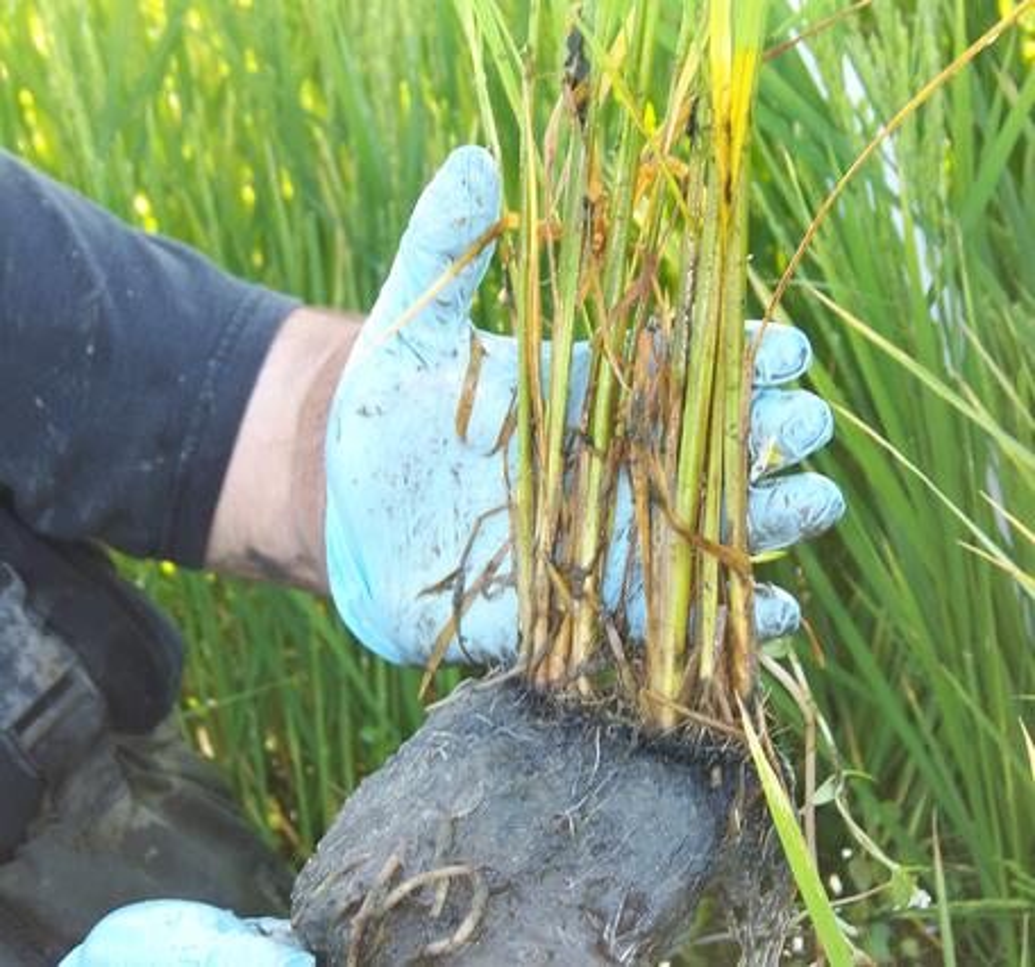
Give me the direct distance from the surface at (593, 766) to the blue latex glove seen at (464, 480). 11.8 cm.
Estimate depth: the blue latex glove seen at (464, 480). 81.1 cm.
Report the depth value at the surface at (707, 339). 69.0 cm.
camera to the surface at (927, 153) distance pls 75.8 cm.
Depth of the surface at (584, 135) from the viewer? 70.5 cm.
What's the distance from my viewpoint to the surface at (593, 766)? 73.2 cm.
